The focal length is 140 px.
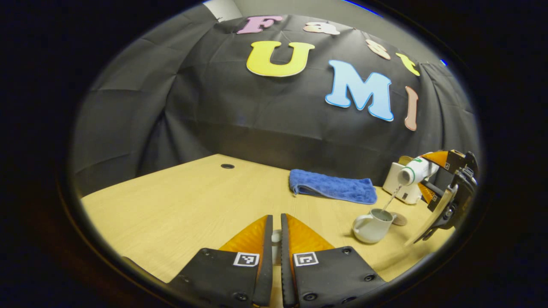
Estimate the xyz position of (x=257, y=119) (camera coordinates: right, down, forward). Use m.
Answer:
(-0.081, -0.196, 0.620)

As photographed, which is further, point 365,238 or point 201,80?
point 201,80

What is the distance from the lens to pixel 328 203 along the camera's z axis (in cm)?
37.3

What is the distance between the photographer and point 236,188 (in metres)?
0.38

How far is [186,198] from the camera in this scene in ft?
0.84

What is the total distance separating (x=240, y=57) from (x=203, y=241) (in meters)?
0.83

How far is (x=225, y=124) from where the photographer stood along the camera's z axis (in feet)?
2.06

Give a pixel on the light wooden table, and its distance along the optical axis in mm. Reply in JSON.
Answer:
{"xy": [179, 205], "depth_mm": 220}

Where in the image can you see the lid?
(275, 236)

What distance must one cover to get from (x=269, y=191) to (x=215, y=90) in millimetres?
594

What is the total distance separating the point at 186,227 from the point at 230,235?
0.08 metres

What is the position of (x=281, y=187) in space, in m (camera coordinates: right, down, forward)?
(0.027, 0.122, 0.452)

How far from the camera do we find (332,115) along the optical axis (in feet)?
1.88

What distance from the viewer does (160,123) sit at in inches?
22.95

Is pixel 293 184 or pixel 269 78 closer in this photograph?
pixel 293 184

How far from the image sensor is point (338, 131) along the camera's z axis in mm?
579

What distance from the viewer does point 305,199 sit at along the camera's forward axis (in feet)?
1.25

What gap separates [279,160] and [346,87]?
0.55 meters

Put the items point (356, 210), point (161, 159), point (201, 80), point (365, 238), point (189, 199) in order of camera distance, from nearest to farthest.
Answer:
point (365, 238)
point (189, 199)
point (356, 210)
point (201, 80)
point (161, 159)
